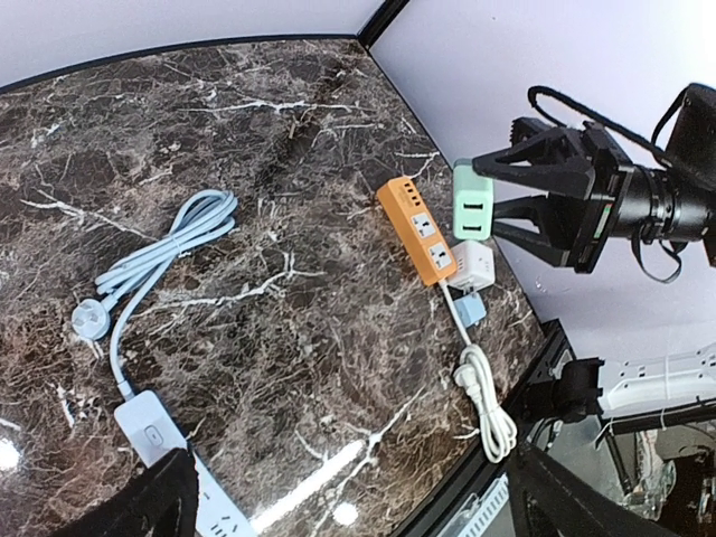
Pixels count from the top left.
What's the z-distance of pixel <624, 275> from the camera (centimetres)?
57.3 cm.

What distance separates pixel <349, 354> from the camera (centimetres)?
44.3 cm.

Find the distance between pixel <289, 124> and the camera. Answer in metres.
0.517 m.

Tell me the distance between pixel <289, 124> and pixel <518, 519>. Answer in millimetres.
530 mm.

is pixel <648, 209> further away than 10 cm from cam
Yes.

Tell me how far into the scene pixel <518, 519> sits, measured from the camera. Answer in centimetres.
8.2 cm.

